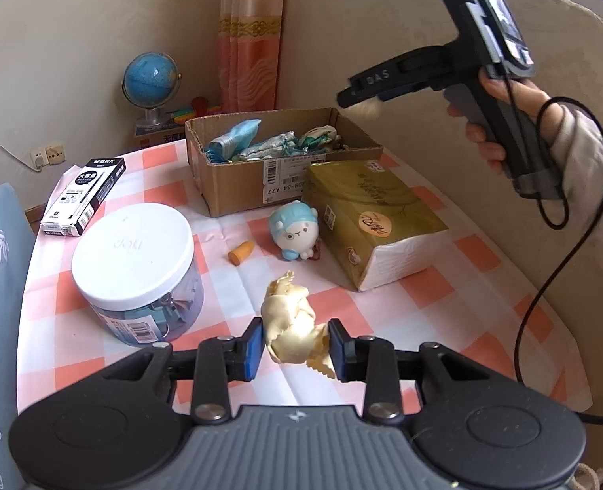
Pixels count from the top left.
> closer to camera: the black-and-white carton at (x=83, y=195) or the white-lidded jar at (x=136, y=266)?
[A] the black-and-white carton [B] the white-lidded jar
[B]
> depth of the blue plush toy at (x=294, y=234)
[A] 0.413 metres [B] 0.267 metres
[B]
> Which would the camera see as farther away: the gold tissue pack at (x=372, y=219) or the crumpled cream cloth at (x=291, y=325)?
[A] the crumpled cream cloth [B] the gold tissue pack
[B]
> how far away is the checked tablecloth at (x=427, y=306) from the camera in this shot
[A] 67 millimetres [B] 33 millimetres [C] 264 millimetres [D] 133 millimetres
[C]
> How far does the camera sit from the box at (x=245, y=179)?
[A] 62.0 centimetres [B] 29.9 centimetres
[B]
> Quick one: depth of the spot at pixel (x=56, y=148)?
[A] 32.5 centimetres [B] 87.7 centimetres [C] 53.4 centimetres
[B]
